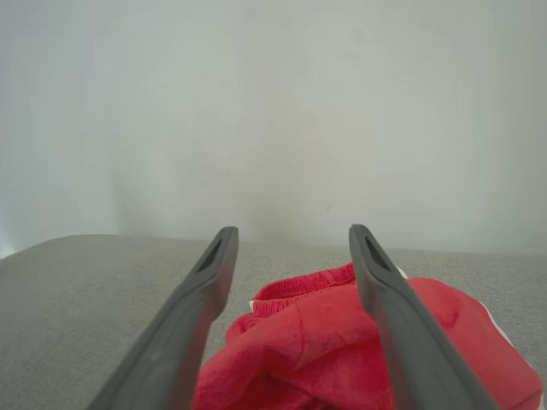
How far into the scene is the spot at pixel [341, 197], counting from the camera in centimetres? Just the number.
52.8
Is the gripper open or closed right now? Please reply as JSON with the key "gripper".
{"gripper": "open"}
Please estimate how far the pale wall @ [337, 114] lies from the crumpled garment @ [309, 341]. (in centimetres) Just the number.
43.9
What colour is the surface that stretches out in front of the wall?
Dull grey
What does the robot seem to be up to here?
It seems to be reaching for a crumpled piece of fabric, perhaps to pick it up or fold it.
Along the viewing direction, how far away is the crumpled garment @ [309, 341] in centimetres? Just the number.
11.9
depth from camera for the pale wall @ [337, 114]
(in centimetres) Just the number.
48.8
